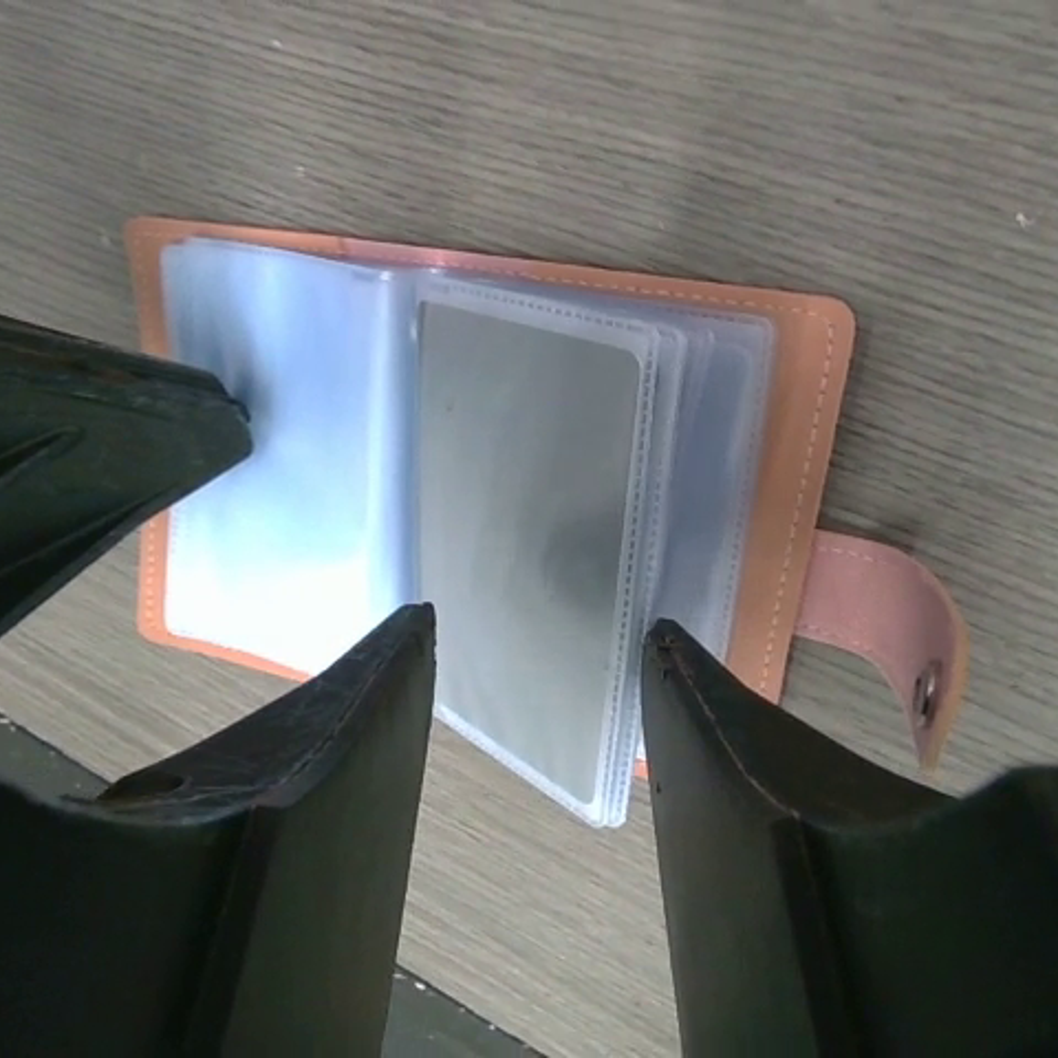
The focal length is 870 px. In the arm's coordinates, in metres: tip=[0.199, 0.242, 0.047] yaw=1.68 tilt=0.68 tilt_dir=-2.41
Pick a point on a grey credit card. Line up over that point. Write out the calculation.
Grey credit card: pixel (530, 408)
Going straight down, the gripper lands at: (565, 603)
Offset right in the picture: about -0.009 m
Offset up in the picture: about 0.035 m
Picture right, in the arm's axes = (cos(yaw), sin(yaw)) = (cos(1.68), sin(1.68)) = (-0.109, 0.994)
Picture up, in the arm's axes = (-sin(yaw), cos(yaw)) = (-0.994, -0.109)
Move = offset right * picture right + offset up * picture up = -0.009 * (-0.109, 0.994) + 0.035 * (-0.994, -0.109) = (-0.034, -0.013) m
Goal = tip + move = (0.199, 0.242) + (-0.034, -0.013) = (0.165, 0.229) m
Distance to move = sqrt((-0.034)^2 + (-0.013)^2) = 0.036 m
Lined up before the move (within 0.02 m)? 0.036 >= 0.02, so no
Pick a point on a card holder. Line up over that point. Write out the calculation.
Card holder: pixel (911, 633)
Going straight down, the gripper lands at: (565, 603)
Offset right in the picture: about 0.059 m
Offset up in the picture: about 0.001 m
Picture right, in the arm's axes = (cos(yaw), sin(yaw)) = (cos(1.68), sin(1.68)) = (-0.109, 0.994)
Picture up, in the arm's axes = (-sin(yaw), cos(yaw)) = (-0.994, -0.109)
Move = offset right * picture right + offset up * picture up = 0.059 * (-0.109, 0.994) + 0.001 * (-0.994, -0.109) = (-0.007, 0.059) m
Goal = tip + move = (0.199, 0.242) + (-0.007, 0.059) = (0.192, 0.301) m
Distance to move = sqrt((-0.007)^2 + 0.059^2) = 0.059 m
Lined up before the move (within 0.02 m)? 0.059 >= 0.02, so no
